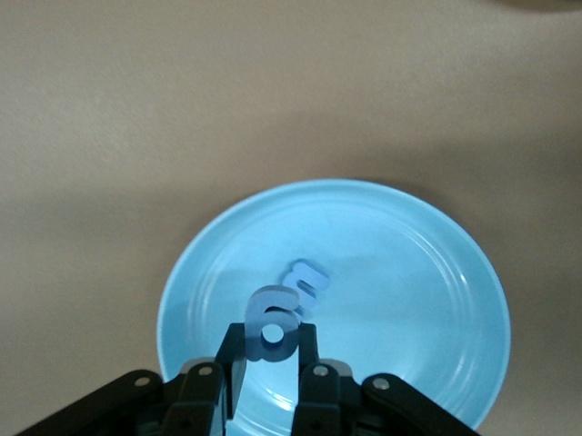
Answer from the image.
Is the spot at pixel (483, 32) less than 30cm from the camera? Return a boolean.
True

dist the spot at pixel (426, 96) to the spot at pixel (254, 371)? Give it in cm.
19.4

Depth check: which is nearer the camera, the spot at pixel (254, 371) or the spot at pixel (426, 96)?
spot at pixel (426, 96)

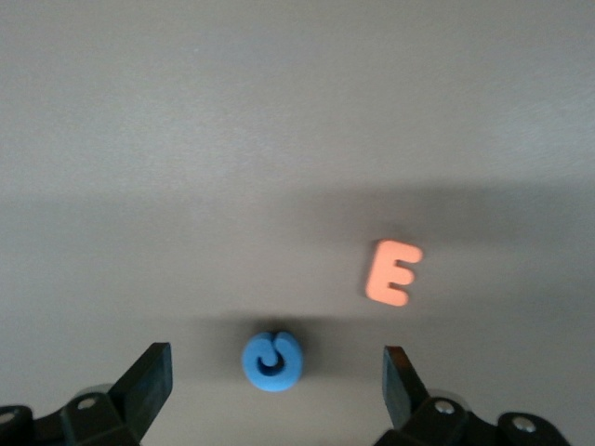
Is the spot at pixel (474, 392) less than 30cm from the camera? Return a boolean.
True

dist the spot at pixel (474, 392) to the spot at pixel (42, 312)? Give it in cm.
25.0

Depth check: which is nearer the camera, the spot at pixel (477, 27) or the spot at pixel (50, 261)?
spot at pixel (477, 27)

